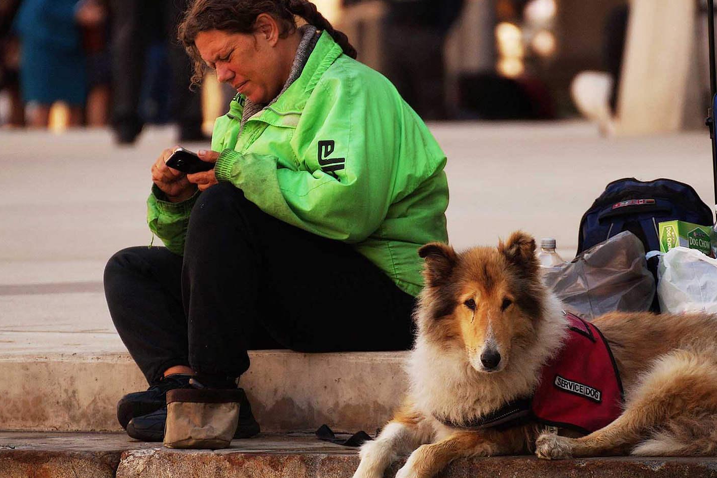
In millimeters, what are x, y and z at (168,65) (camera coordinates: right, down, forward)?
(-1847, -1694, 29264)

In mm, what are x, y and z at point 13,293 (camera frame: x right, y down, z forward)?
(-1505, 236, 13097)

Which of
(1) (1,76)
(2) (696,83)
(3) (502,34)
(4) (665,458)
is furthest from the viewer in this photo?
(3) (502,34)

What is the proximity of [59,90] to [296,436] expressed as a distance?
2424 cm

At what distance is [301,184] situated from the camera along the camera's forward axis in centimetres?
916

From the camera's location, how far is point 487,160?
2410 cm

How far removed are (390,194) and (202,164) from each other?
618 millimetres

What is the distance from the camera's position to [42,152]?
2806 centimetres

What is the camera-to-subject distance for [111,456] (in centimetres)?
913

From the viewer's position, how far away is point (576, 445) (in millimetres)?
8601

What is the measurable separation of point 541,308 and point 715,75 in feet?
8.95

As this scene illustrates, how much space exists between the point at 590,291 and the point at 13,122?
30.1 metres

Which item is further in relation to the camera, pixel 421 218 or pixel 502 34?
pixel 502 34

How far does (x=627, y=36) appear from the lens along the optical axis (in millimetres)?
34348

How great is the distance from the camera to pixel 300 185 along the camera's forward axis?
9160mm

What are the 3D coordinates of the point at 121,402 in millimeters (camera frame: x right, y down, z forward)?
(-758, 522, 9610)

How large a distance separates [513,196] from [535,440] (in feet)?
32.6

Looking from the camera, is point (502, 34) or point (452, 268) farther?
point (502, 34)

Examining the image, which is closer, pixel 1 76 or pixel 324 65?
pixel 324 65

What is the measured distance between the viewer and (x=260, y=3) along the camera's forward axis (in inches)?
382

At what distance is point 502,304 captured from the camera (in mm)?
8503

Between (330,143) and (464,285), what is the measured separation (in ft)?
2.87

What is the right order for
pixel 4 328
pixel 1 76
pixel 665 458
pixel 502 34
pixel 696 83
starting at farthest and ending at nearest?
pixel 502 34 → pixel 1 76 → pixel 696 83 → pixel 4 328 → pixel 665 458
